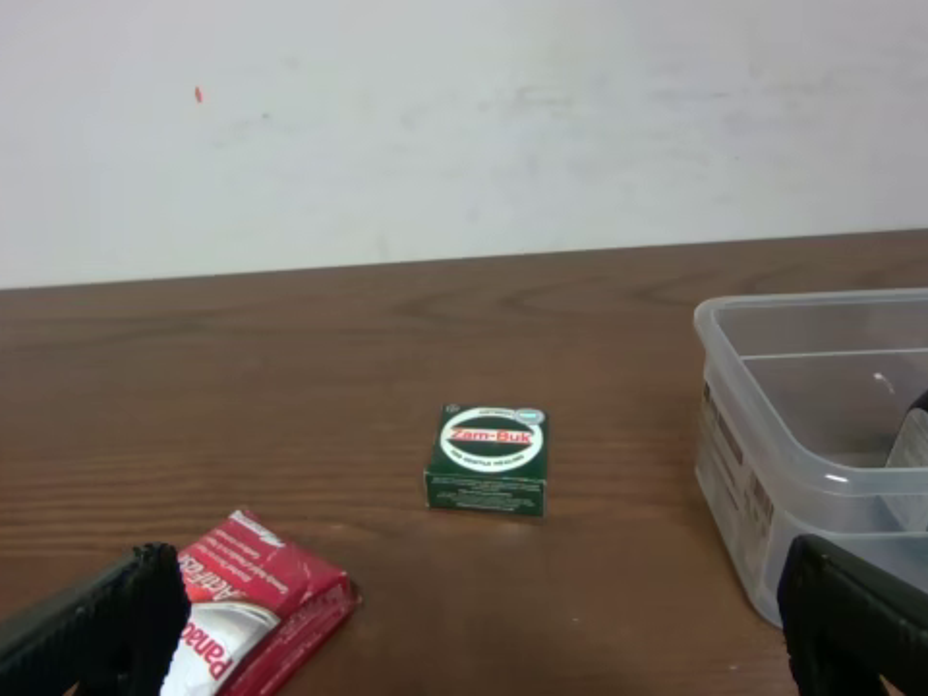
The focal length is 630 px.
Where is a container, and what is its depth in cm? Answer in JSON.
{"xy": [824, 360], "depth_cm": 32.3}
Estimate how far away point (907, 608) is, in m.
0.070
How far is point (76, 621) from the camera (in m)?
0.071
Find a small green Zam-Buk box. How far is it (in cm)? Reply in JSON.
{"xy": [486, 474], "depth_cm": 32.0}
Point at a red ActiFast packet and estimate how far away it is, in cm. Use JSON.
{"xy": [271, 596], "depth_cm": 24.8}
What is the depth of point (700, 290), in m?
0.535
